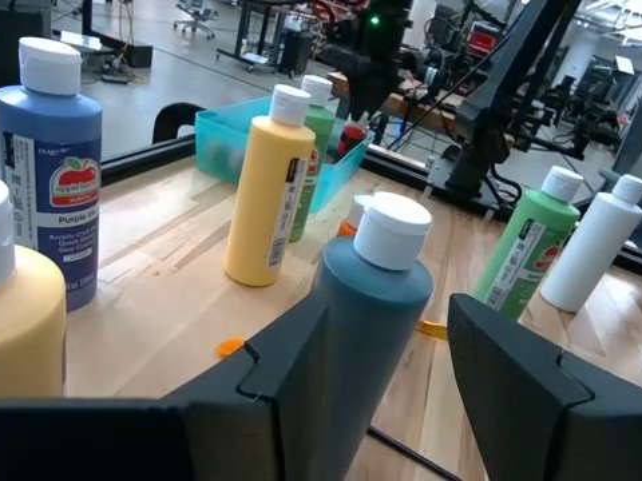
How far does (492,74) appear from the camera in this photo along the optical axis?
2.123ft

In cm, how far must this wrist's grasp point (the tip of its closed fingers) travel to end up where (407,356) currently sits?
27.6

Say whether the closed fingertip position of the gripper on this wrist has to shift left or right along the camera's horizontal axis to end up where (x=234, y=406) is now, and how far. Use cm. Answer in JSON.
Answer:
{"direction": "left", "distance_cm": 2.9}

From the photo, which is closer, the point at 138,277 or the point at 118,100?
the point at 138,277

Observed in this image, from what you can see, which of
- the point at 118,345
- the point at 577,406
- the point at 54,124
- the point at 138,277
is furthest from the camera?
the point at 138,277

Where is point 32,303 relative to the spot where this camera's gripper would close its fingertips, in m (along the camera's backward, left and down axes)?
(-0.035, 0.110, 0.000)

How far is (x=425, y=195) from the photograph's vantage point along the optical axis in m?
0.794

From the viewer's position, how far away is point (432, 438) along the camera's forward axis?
29.6 centimetres

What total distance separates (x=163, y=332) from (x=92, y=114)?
0.156 m

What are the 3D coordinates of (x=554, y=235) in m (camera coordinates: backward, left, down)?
(-0.351, -0.197, -0.004)

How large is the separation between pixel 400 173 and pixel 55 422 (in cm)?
82.5

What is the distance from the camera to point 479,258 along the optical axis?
599 mm

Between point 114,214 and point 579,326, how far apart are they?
54.2cm

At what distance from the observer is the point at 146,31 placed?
4834 mm

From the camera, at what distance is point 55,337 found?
0.149 meters

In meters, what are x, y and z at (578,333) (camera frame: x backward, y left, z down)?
(-0.489, -0.305, 0.110)

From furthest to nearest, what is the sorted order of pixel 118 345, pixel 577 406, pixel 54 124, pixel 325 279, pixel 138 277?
pixel 138 277 > pixel 118 345 > pixel 54 124 > pixel 325 279 > pixel 577 406

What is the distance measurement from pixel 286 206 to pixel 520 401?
0.311 m

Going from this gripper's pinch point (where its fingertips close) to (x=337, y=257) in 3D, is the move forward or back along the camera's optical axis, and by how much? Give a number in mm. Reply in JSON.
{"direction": "forward", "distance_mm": 63}

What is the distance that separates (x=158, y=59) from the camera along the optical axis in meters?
3.981

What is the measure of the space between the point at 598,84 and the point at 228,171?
328.1cm

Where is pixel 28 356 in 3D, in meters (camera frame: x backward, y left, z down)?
(-0.141, 0.091, 0.036)

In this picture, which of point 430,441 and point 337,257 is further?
point 430,441

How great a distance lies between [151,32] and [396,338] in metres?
5.556

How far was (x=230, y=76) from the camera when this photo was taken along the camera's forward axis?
4.149 m

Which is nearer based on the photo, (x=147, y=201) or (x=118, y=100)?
(x=147, y=201)

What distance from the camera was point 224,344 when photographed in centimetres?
32.3
